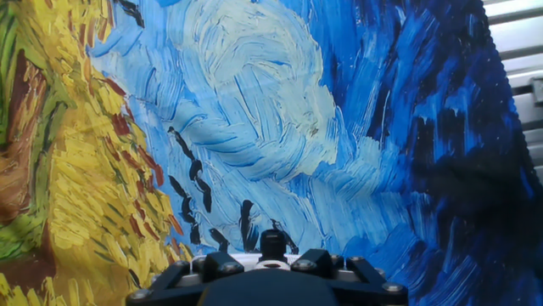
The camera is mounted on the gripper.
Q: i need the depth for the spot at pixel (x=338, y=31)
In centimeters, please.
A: About 41.1 centimeters.
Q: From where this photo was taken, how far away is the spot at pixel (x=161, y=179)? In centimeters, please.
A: Somewhere near 41.3 centimeters.
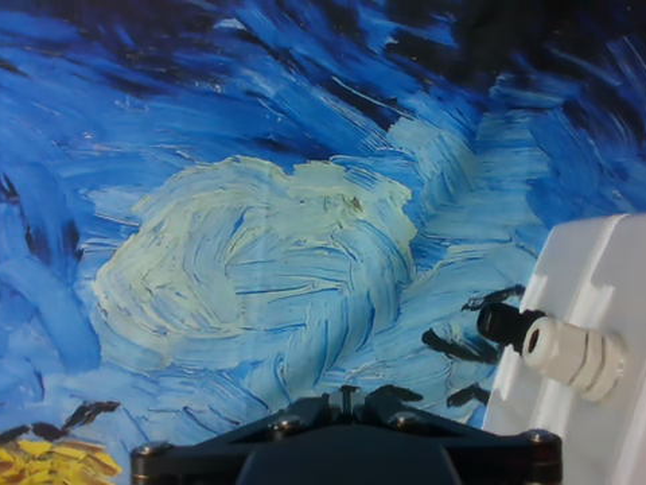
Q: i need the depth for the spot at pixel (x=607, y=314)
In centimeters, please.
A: About 28.5 centimeters.
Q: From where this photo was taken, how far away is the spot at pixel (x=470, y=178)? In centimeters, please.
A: Somewhere near 42.2 centimeters.
